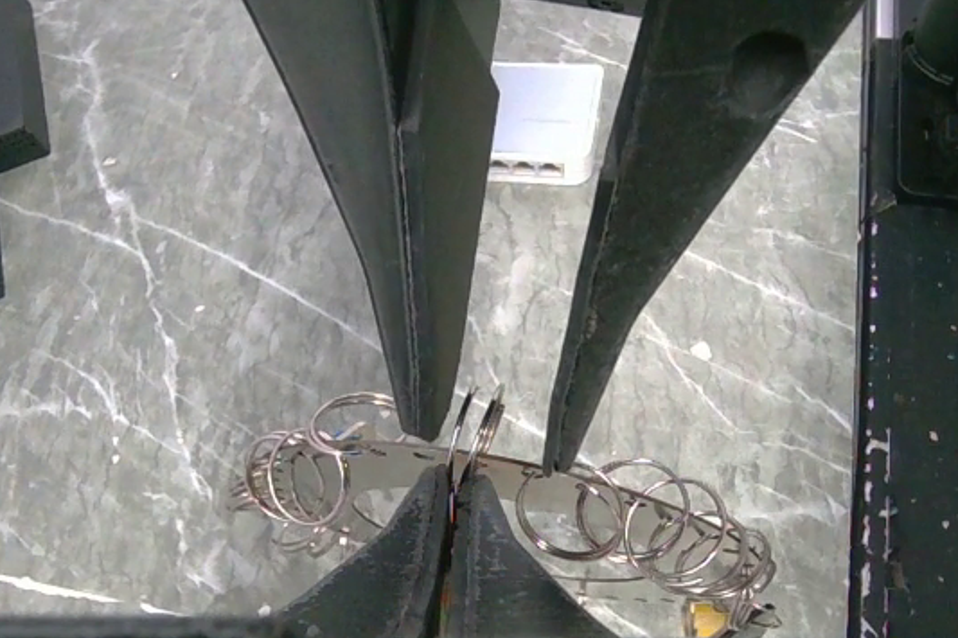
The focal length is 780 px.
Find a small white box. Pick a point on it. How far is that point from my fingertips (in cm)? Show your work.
Where the fingertips would meet: at (460, 488), depth ≈ 14.9 cm
Small white box: at (549, 90), depth ≈ 43.6 cm
Ahead = object depth - fingertip depth = 43.6 - 14.9 = 28.7 cm
Right of the fingertips ≈ 3.8 cm
Down from the fingertips ≈ -19.0 cm
Straight-line distance = √(ahead² + right² + down²) = √(28.7² + 3.8² + (-19.0)²) = 34.6 cm
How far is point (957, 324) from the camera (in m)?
0.370
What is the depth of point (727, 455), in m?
0.362
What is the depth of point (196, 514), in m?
0.385
